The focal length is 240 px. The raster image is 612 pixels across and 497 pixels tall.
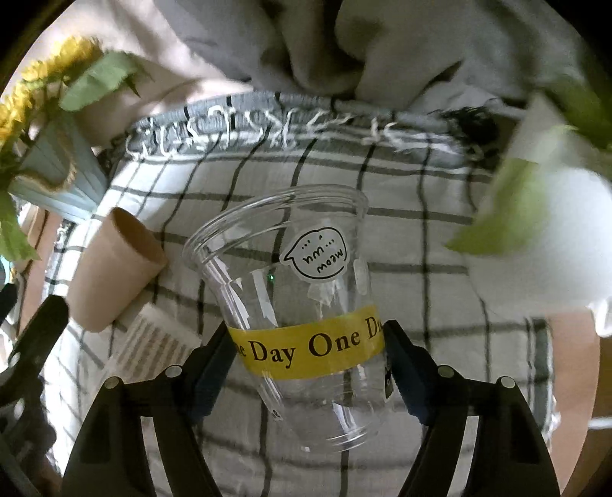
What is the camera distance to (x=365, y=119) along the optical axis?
210mm

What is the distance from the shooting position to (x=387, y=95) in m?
0.173

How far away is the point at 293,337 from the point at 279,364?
0.042 ft

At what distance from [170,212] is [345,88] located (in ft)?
0.749

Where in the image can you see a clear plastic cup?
(298, 291)

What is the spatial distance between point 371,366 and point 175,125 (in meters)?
0.332

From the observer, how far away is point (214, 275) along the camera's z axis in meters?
0.083

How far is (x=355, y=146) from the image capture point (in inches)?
8.80

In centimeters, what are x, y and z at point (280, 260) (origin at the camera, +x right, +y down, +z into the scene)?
(-0.9, -0.1, 7.7)

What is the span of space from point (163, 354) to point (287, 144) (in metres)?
0.227

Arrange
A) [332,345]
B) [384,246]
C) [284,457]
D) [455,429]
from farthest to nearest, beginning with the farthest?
1. [384,246]
2. [284,457]
3. [332,345]
4. [455,429]

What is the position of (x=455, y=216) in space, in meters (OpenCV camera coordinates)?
(0.142, -0.045, 0.195)

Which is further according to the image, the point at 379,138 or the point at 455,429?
the point at 379,138

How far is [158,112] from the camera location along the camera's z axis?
0.756ft

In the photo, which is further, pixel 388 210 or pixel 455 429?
pixel 388 210

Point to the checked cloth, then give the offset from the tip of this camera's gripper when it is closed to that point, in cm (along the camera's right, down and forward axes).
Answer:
(421,237), offset (9.7, -5.8, 6.0)

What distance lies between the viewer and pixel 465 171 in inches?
7.80

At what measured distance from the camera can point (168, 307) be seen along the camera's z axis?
0.179 meters

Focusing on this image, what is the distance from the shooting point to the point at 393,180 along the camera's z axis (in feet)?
0.702
